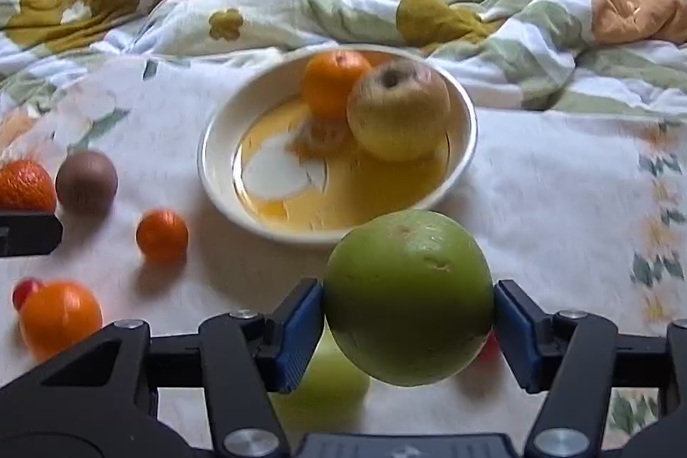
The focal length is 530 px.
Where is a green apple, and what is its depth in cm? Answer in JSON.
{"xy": [406, 284], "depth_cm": 11.9}
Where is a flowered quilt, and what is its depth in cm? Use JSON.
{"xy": [564, 15], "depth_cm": 76.3}
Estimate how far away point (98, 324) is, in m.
0.278
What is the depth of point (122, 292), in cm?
31.5
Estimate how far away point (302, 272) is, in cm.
32.4
